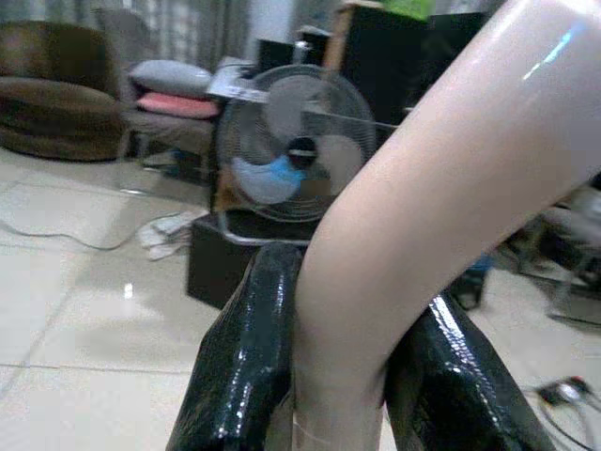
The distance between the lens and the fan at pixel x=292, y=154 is 97.9 cm.
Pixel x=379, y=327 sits 6.3 cm from the camera.
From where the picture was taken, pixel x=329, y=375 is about 6.9 cm away.
